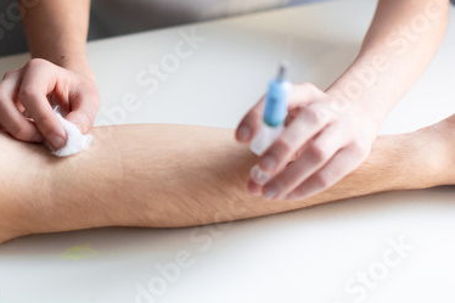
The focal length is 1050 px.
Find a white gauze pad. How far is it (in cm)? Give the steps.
Position in the image: (72, 138)
Edge pixels: (57, 107), (76, 152)
Apparent size = √((76 − 57)² + (152 − 107)²) = 49 px
Real size ≈ 3.4 cm
Distance = focal length × real size ÷ apparent size = 1050 × 3.4 ÷ 49 = 72.9 cm
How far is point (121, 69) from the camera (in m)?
0.854
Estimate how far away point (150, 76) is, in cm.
84.2
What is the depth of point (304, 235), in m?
0.709
